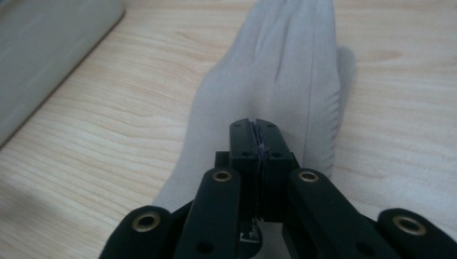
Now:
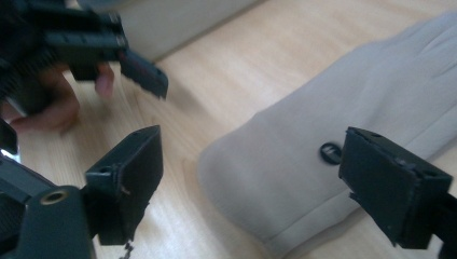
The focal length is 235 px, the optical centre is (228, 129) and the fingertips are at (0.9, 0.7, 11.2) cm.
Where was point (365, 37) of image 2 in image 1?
[214, 46]
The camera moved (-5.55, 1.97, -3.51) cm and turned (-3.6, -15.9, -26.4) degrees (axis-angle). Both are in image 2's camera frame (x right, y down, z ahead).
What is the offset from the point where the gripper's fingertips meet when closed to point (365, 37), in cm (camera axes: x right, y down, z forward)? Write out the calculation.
In image 1: (214, 46)
Lens distortion: small
Without the rotation = (214, 46) rotated by (3.6, 15.9, 26.4) degrees = (324, 43)
Shift in x = 324 - 365 = -41 px
Pixels from centre = 324 - 228 = 96 px
Depth = (focal length · move right - pixels from centre · move ahead) / shift = (235 · (-5.55) - 96 · (-3.51)) / (-41) = (-1304.25 - (-336.96)) / (-41) = -967.29 / (-41) = 23.6 cm
Right of the camera ≈ 14.0 cm
Down from the camera ≈ -9.3 cm
Offset = (right, down, depth) - fingertips = (14.0, -9.3, 23.6) - (0.9, 0.7, 11.2) = (13.1, -10.0, 12.4) cm
Is that point where the fingertips would close? no
